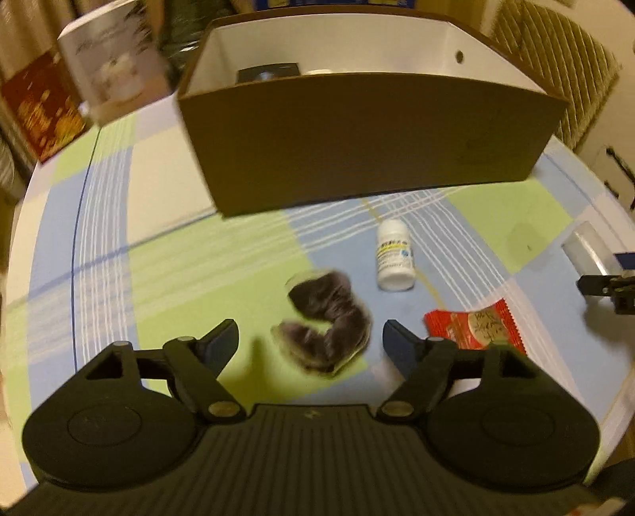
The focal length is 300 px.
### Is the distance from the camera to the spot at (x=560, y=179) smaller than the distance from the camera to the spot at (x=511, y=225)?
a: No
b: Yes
a

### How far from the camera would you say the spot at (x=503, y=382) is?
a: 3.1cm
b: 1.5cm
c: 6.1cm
c

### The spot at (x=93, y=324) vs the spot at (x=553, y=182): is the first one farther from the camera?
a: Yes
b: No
b

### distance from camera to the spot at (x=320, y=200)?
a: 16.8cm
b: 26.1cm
b

